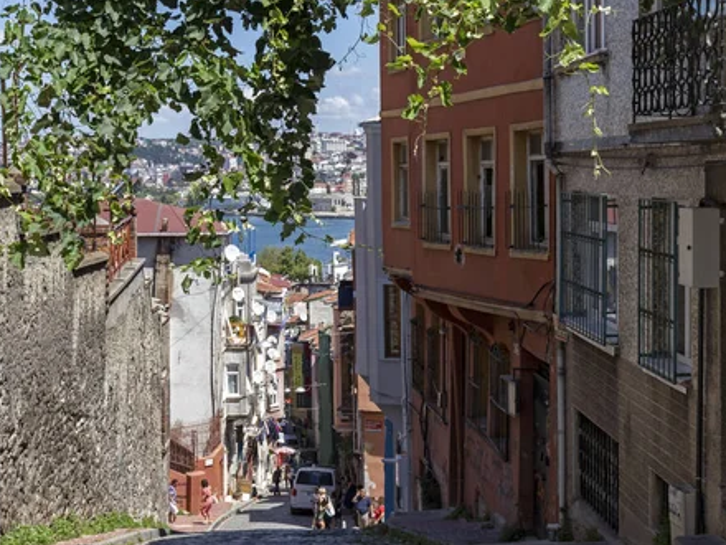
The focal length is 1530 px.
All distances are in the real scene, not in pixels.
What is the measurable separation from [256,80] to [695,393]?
4301 mm

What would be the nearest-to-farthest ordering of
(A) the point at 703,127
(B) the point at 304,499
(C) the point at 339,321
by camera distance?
(A) the point at 703,127, (B) the point at 304,499, (C) the point at 339,321

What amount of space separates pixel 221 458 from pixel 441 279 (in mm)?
34879

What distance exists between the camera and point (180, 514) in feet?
148

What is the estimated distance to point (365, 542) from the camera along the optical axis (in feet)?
63.1

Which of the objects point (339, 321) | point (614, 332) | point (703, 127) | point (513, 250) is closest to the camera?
point (703, 127)

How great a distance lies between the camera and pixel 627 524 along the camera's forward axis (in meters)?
13.8

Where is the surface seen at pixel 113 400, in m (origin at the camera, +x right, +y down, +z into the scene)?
(-3.87, 1.98, 23.66)

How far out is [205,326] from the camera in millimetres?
51988

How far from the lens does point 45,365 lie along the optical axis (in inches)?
692

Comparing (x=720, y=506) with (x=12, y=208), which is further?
(x=12, y=208)

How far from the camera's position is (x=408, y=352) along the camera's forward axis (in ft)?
93.2

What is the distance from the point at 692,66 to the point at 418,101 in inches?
94.8

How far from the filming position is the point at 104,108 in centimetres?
966

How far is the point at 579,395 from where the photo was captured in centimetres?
1574

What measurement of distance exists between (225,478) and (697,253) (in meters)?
46.1

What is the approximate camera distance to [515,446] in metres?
18.8

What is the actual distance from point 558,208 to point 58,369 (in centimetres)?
640

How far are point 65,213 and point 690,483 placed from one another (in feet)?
16.9

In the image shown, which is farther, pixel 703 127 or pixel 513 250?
pixel 513 250

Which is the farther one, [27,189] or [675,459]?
[27,189]

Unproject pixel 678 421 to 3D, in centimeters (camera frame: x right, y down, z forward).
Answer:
(249, 118, 1202)

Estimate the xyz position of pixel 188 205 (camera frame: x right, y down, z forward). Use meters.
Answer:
(-1.13, -0.43, 9.90)
